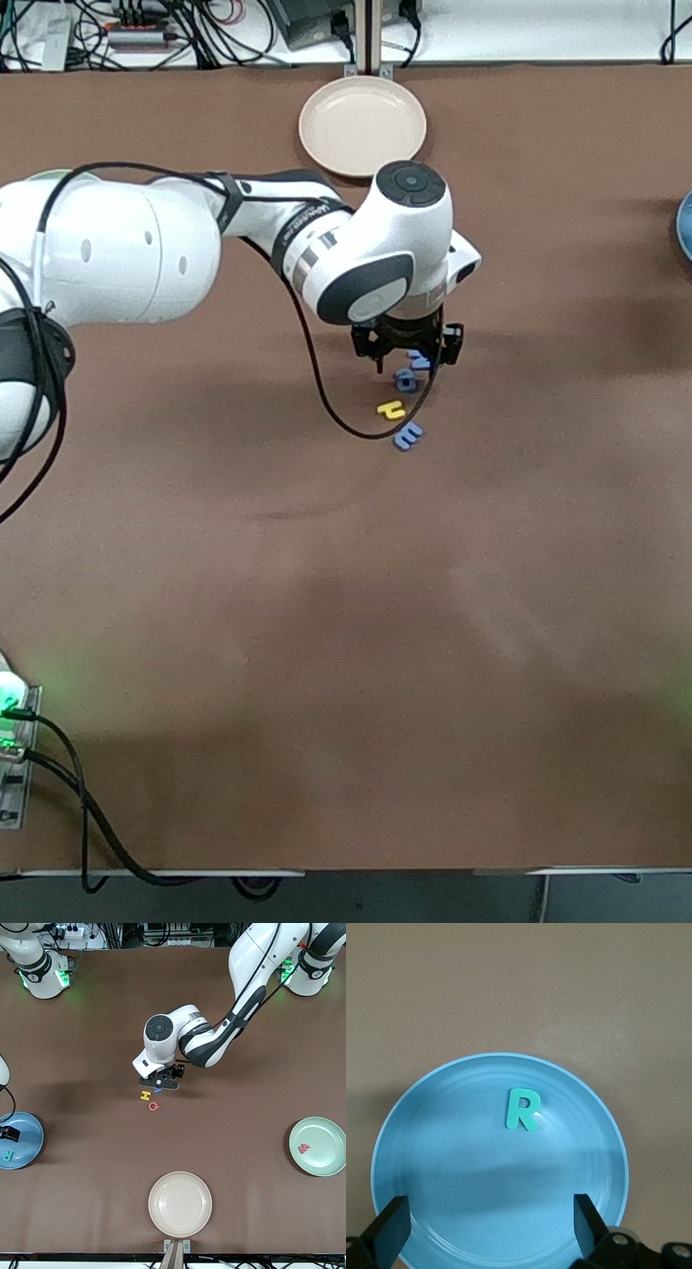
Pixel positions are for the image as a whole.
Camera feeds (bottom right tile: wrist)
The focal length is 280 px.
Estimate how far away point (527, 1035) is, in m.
0.231
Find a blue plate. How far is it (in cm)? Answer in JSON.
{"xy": [423, 1154], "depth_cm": 22.9}
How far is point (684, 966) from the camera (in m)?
0.229
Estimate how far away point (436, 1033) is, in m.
0.230
